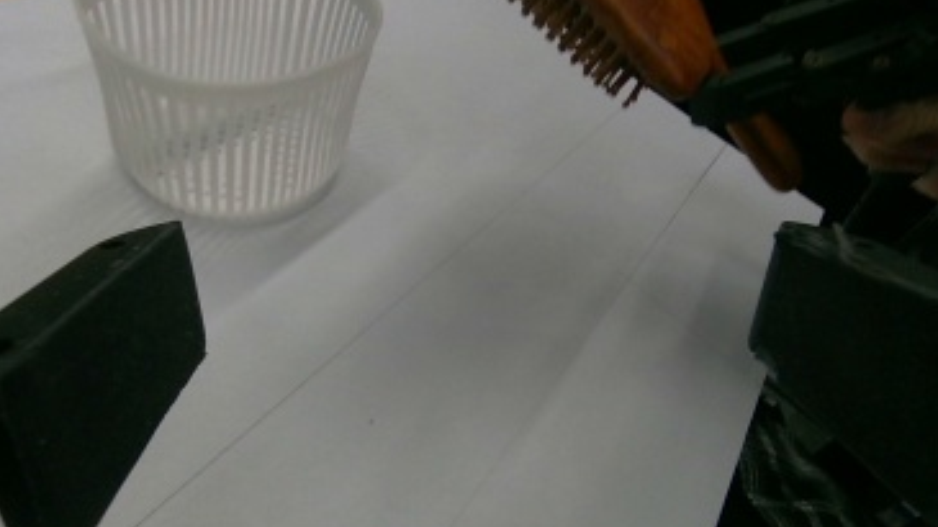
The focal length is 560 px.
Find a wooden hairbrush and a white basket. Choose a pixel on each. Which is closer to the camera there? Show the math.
Wooden hairbrush: at (633, 29), depth ≈ 19.6 cm
White basket: at (232, 60), depth ≈ 32.2 cm
Depths: 19.6 < 32.2
Closer: wooden hairbrush
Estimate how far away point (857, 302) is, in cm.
7.1
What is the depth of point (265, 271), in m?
0.287
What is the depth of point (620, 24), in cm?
19.6
